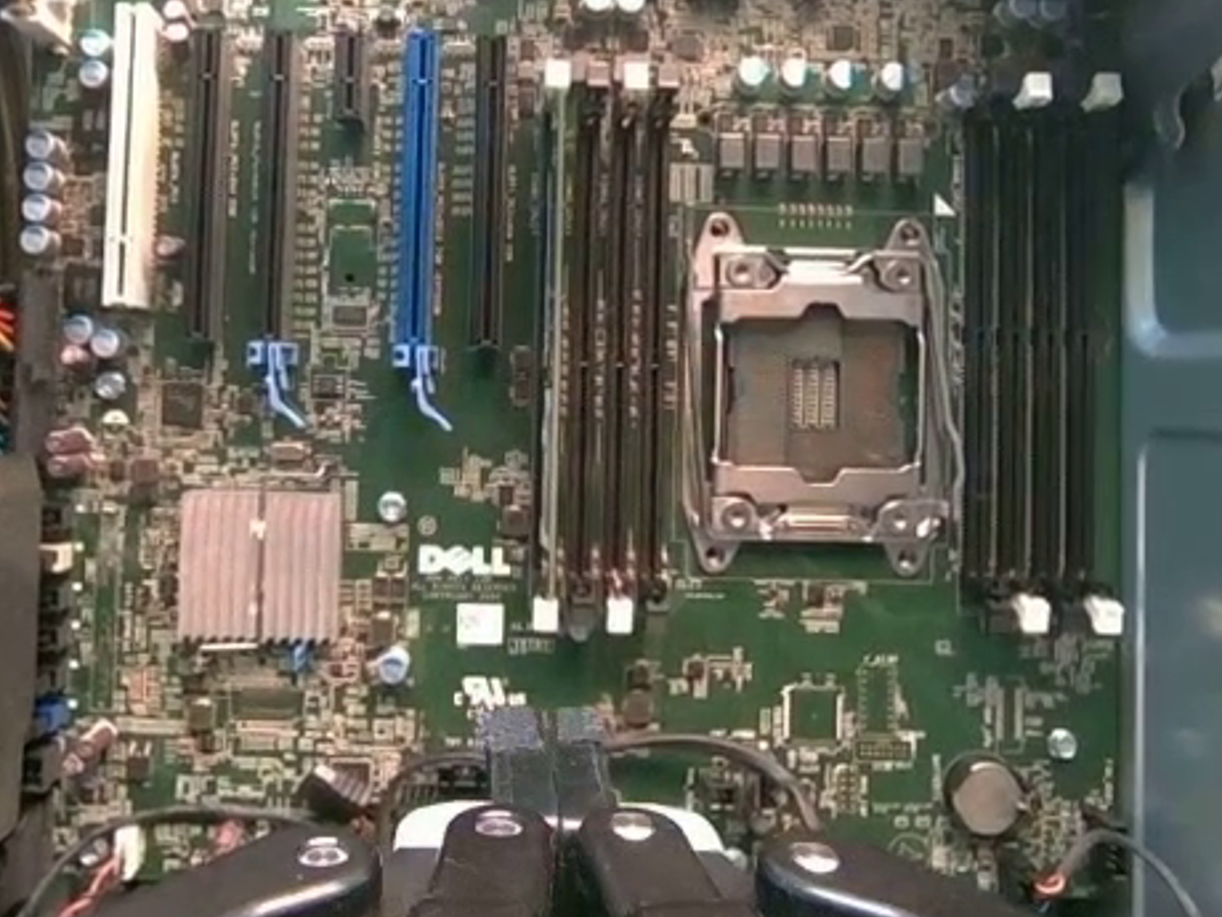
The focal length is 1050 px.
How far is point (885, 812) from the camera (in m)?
0.302
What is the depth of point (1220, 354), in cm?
27.0
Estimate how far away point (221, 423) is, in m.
0.305
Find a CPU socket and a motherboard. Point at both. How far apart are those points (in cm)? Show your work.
CPU socket: pixel (806, 365), depth ≈ 30.6 cm
Motherboard: pixel (593, 296), depth ≈ 30.6 cm
Offset across the image ≈ 6.5 cm
Depth offset = 30.6 − 30.6 = 0.0 cm
Straight-line distance = √(offset across the image² + depth offset²) = √(6.5² + 0.0²) = 6.5 cm
